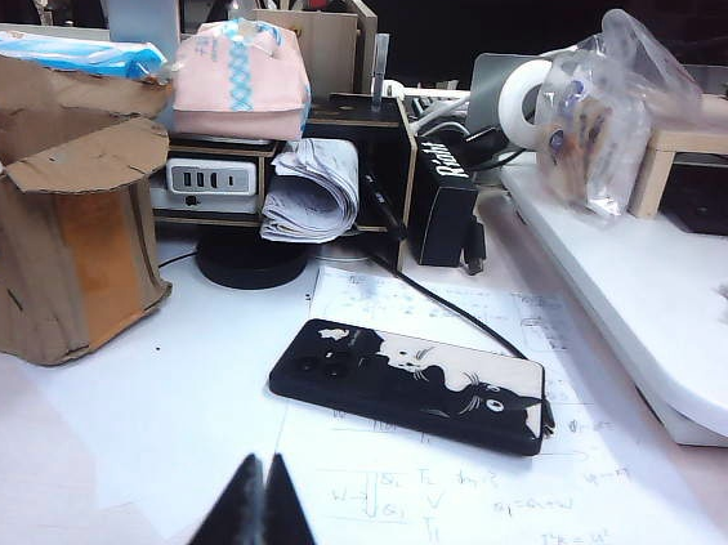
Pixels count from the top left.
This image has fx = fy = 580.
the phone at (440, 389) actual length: 0.164 meters
